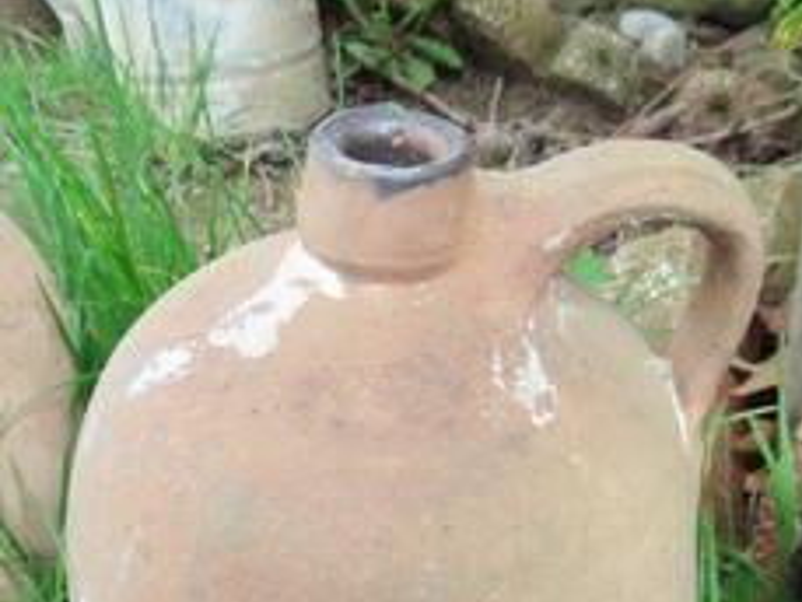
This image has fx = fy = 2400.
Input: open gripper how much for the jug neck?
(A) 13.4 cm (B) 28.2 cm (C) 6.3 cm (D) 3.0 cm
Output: C
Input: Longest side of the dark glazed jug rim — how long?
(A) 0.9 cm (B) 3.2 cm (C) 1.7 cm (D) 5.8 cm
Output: D
